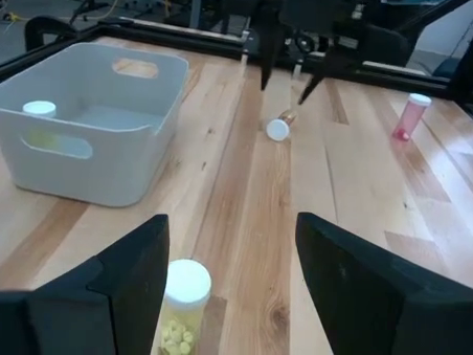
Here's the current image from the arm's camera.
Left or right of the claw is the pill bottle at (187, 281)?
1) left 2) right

1) left

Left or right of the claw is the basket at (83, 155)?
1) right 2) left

2) left

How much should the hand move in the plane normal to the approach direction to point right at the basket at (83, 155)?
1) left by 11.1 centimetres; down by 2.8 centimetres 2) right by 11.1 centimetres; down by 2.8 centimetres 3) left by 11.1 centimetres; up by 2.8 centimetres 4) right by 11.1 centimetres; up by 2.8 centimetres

1) left by 11.1 centimetres; down by 2.8 centimetres

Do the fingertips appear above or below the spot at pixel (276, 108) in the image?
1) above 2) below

2) below

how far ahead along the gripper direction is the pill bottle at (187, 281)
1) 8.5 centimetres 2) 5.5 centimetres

2) 5.5 centimetres

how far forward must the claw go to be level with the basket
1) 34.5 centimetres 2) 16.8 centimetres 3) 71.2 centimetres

2) 16.8 centimetres

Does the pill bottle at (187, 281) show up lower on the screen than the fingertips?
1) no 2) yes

2) yes

